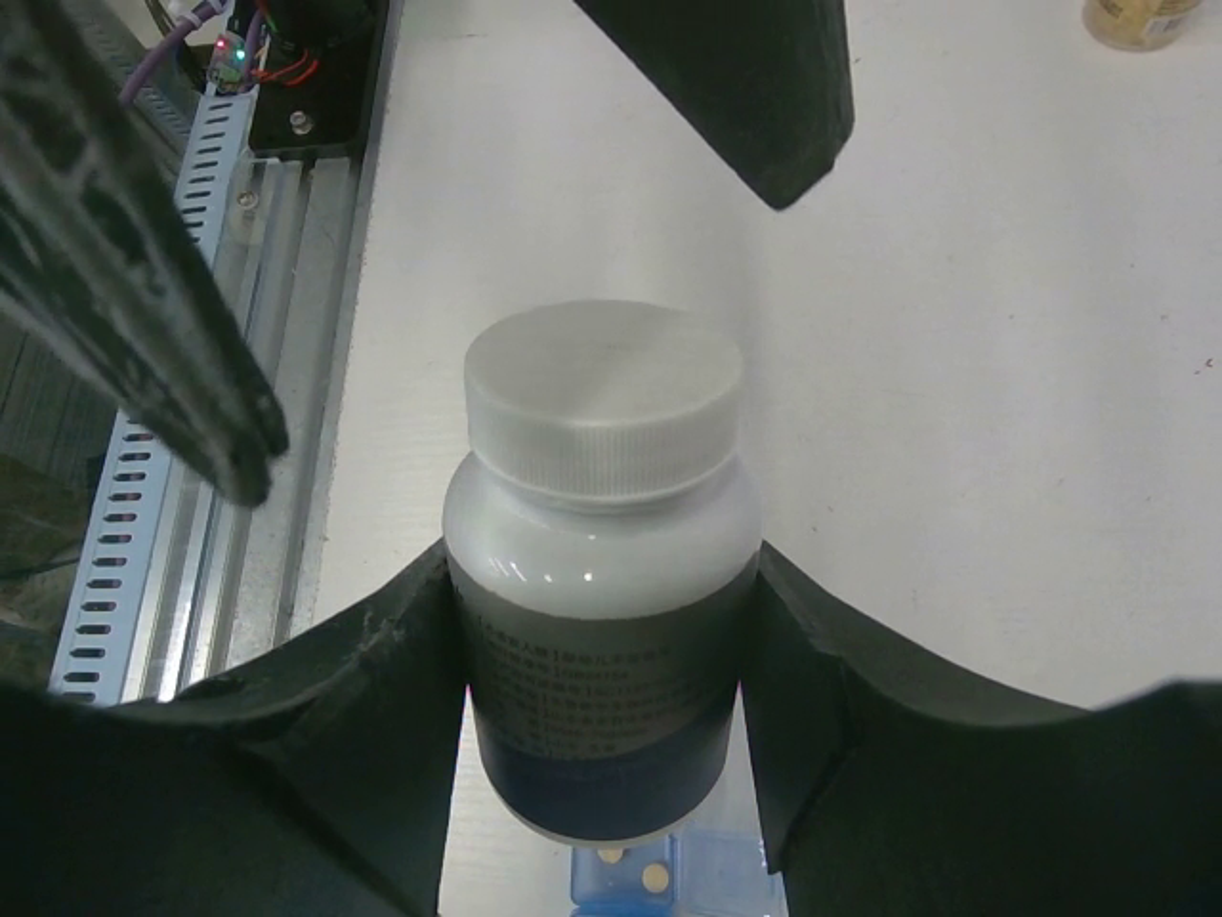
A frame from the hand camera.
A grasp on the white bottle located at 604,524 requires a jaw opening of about 4.5 cm.
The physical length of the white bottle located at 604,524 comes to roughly 9.0 cm.
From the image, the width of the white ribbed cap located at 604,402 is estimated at 3.6 cm.
